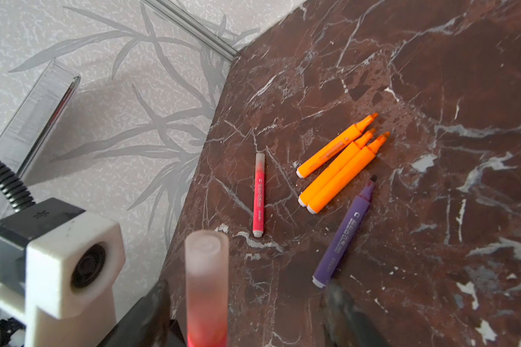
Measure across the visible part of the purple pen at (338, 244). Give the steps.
Real size ≈ 11.7 cm
Edges: (317, 285), (373, 181)
Size in the image = √((373 - 317)² + (285 - 181)²) = 118 px
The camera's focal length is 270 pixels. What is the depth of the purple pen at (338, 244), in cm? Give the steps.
Distance = focal length · real size / size in the image = 270 · 11.7 / 118 = 26.8 cm
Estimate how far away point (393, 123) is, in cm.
29.5
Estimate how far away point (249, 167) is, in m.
0.499
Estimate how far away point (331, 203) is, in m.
0.320
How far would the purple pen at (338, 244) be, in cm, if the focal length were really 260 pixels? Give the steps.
Distance = focal length · real size / size in the image = 260 · 11.7 / 118 = 25.8 cm
